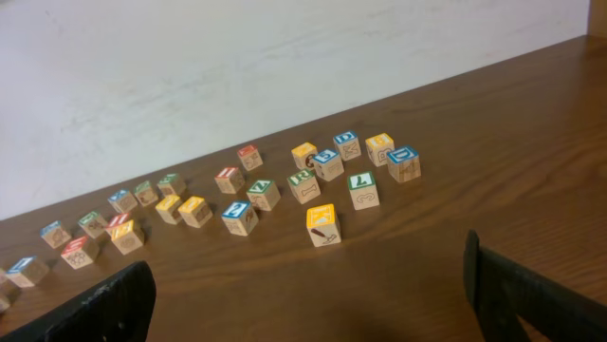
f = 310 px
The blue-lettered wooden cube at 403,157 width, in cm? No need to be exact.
4 cm

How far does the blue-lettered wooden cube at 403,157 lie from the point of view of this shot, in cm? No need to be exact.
37 cm

